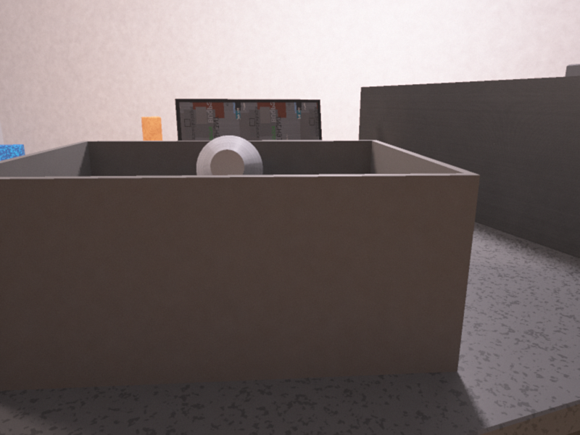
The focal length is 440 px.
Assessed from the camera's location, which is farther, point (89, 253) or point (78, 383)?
point (78, 383)

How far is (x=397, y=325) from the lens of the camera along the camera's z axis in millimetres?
366

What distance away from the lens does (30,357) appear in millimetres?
348

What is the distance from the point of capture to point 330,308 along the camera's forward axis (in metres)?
0.357

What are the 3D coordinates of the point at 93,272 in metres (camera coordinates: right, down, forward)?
(-0.147, 0.041, 0.335)

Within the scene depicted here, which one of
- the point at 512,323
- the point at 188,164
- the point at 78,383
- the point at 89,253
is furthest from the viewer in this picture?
the point at 188,164

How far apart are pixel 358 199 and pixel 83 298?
222mm

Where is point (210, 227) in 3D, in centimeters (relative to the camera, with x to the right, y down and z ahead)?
(-5.9, 0.7, 33.2)

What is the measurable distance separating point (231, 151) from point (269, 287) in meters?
0.127

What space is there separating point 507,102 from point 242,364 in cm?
64.7

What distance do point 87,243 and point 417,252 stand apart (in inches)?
9.88

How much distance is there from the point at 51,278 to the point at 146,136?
2.181 meters

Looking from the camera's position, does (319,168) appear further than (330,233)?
Yes

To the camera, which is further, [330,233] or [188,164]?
[188,164]

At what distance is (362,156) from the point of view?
0.623m

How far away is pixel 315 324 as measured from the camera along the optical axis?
0.360m

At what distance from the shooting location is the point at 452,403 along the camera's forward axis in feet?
1.120

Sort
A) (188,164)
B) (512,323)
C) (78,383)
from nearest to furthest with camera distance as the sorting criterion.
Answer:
1. (78,383)
2. (512,323)
3. (188,164)

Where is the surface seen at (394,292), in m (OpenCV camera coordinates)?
(0.084, 0.060, 0.358)

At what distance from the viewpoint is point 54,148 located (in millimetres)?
500

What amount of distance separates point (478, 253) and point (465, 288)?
34.6 cm

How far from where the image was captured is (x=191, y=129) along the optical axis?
103.7 cm

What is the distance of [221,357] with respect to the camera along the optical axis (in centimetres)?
36.1
